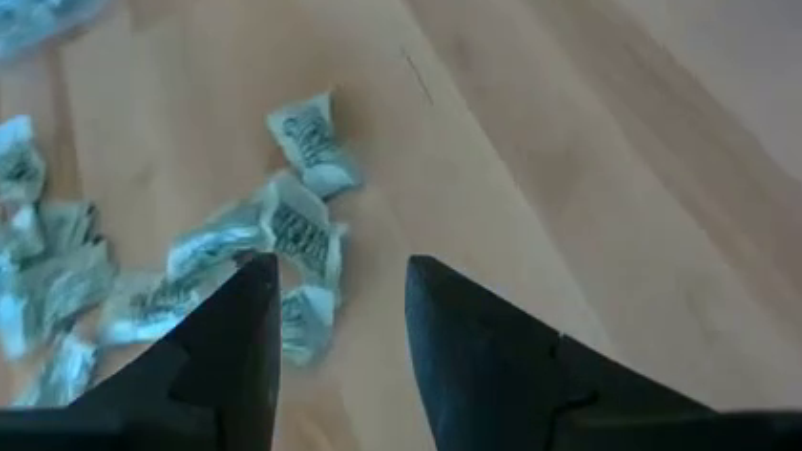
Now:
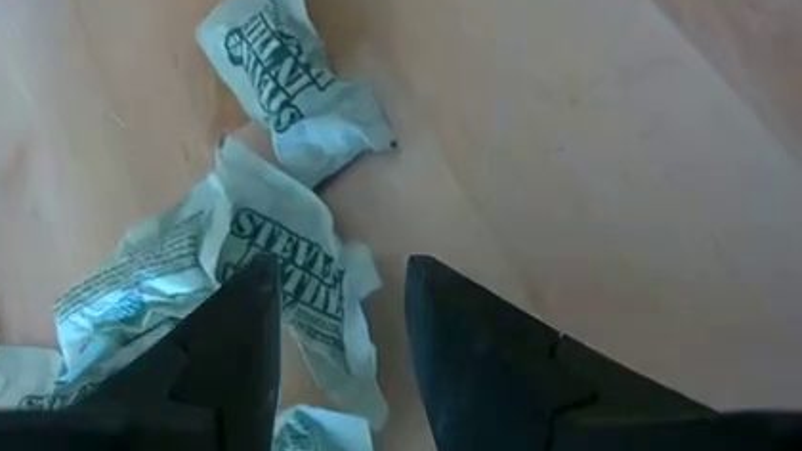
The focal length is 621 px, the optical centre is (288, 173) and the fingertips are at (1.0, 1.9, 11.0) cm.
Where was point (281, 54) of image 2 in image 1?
[314, 132]
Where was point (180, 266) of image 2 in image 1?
[248, 223]
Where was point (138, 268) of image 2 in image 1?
[224, 223]
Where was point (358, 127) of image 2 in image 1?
[346, 172]
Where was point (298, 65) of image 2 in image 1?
[322, 138]
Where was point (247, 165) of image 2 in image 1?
[287, 182]
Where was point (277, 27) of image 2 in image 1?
[314, 120]
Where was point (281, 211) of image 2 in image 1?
[302, 207]
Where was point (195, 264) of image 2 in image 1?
[257, 223]
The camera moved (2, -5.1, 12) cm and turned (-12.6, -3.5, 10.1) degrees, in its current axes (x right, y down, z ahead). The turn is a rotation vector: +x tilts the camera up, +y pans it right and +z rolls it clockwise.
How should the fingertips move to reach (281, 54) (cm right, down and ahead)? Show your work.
Same point in image 1: (314, 132)
Lens distortion: small
With the camera's turn undone = (314, 132) rotated by (12.6, 3.5, -10.1) degrees = (334, -17)
Parallax in y = -17 − 54 = -71 px
Pixels from centre = -17 − 173 = -190 px
Depth = (focal length × move down − pixels from centre × move ahead) / parallax = (621 × (-5.1) − (-190) × 12) / (-71) = (-3167.1 − (-2280)) / (-71) = -887.1 / (-71) = 12.5 cm
Right of the camera = (x − centre x) × depth / focal length = (281 − 288) × 12.5 / 621 = -0.1 cm
Down from the camera = (y − centre y) × depth / focal length = (54 − 173) × 12.5 / 621 = -2.4 cm
From the fingertips = (right, down, depth) − fingertips = (-0.1, -2.4, 12.5) − (1.0, 1.9, 11.0) = (-1.1, -4.3, 1.5) cm
Is that point where the fingertips would close? no
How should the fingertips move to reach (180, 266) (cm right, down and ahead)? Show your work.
Same point in image 1: (248, 223)
Lens distortion: small
With the camera's turn undone = (248, 223) rotated by (12.6, 3.5, -10.1) degrees = (283, 89)
Parallax in y = 89 − 266 = -177 px
Pixels from centre = 89 − 173 = -84 px
Depth = (focal length × move down − pixels from centre × move ahead) / parallax = (621 × (-5.1) − (-84) × 12) / (-177) = (-3167.1 − (-1008)) / (-177) = -2159.1 / (-177) = 12.2 cm
Right of the camera = (x − centre x) × depth / focal length = (180 − 288) × 12.2 / 621 = -2.1 cm
Down from the camera = (y − centre y) × depth / focal length = (266 − 173) × 12.2 / 621 = 1.8 cm
From the fingertips = (right, down, depth) − fingertips = (-2.1, 1.8, 12.2) − (1.0, 1.9, 11.0) = (-3.1, -0.1, 1.2) cm
Is that point where the fingertips would close? maybe
